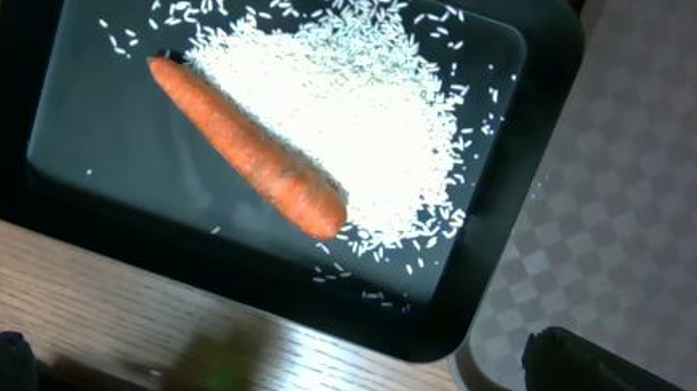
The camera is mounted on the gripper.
The left-right offset of the black rectangular tray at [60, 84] with respect to the end effector is 5 inches to the left.
The Euclidean distance from the gripper fingertips to the small orange carrot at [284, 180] is 7 inches.
Ignoring sideways offset, the black rectangular tray is ahead of the fingertips along the approach axis by 9 inches.
